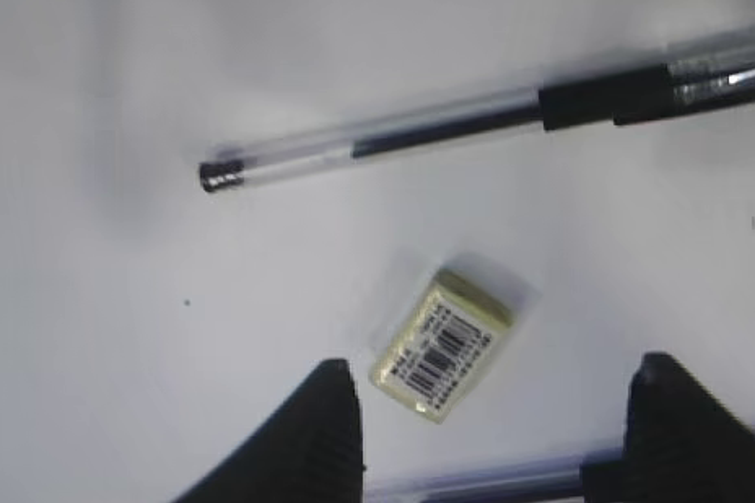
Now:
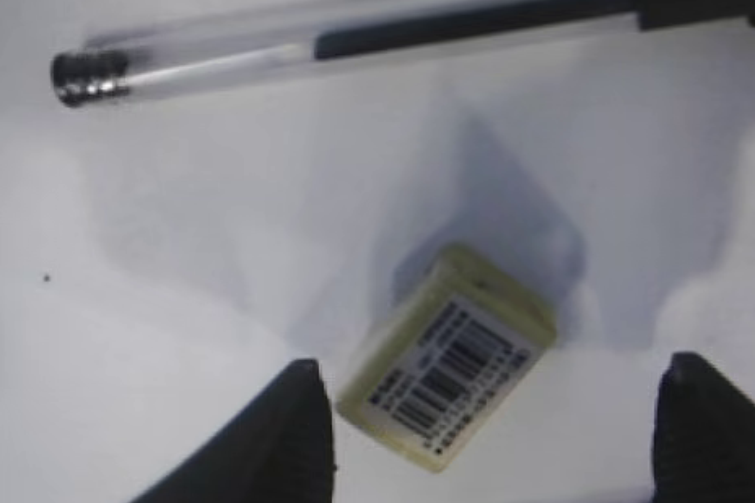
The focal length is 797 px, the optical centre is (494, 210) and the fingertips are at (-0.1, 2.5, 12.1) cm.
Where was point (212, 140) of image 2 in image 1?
[292, 209]
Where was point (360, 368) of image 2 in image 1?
[383, 351]
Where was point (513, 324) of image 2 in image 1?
[480, 317]
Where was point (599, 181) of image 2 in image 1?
[531, 223]
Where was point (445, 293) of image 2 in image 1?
[434, 299]
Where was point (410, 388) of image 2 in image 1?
[416, 362]
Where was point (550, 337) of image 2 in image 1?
[506, 325]
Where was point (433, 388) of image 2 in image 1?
[431, 362]
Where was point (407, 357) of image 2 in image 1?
[413, 341]
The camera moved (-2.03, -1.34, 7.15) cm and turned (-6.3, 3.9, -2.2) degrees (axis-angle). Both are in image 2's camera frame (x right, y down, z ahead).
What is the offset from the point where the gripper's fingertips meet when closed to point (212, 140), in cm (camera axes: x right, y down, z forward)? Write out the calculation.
Same point in image 1: (292, 209)
Lens distortion: small
Without the rotation = (292, 209) rotated by (6.3, -3.9, 2.2) degrees = (233, 111)
Shift in y = 111 − 140 = -29 px
Pixels from centre = 111 − 210 = -99 px
Depth = (focal length × move down − pixels from centre × move ahead) / shift = (797 × (-1.34) − (-99) × 7.15) / (-29) = (-1067.98 − (-707.85)) / (-29) = -360.13 / (-29) = 12.4 cm
Right of the camera = (x − centre x) × depth / focal length = (212 − 494) × 12.4 / 797 = -4.4 cm
Down from the camera = (y − centre y) × depth / focal length = (140 − 210) × 12.4 / 797 = -1.1 cm
From the fingertips = (right, down, depth) − fingertips = (-4.4, -1.1, 12.4) − (-0.1, 2.5, 12.1) = (-4.3, -3.6, 0.3) cm
Between the fingers? no
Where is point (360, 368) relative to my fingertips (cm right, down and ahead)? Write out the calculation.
Same point in image 1: (383, 351)
Lens distortion: small
Without the rotation = (383, 351) rotated by (6.3, -3.9, 2.2) degrees = (325, 258)
Shift in y = 258 − 368 = -110 px
Pixels from centre = 258 − 210 = 48 px
Depth = (focal length × move down − pixels from centre × move ahead) / shift = (797 × (-1.34) − 48 × 7.15) / (-110) = (-1067.98 − 343.2) / (-110) = -1411.18 / (-110) = 12.8 cm
Right of the camera = (x − centre x) × depth / focal length = (360 − 494) × 12.8 / 797 = -2.2 cm
Down from the camera = (y − centre y) × depth / focal length = (368 − 210) × 12.8 / 797 = 2.5 cm
From the fingertips = (right, down, depth) − fingertips = (-2.2, 2.5, 12.8) − (-0.1, 2.5, 12.1) = (-2.1, 0.0, 0.7) cm
Between the fingers? maybe
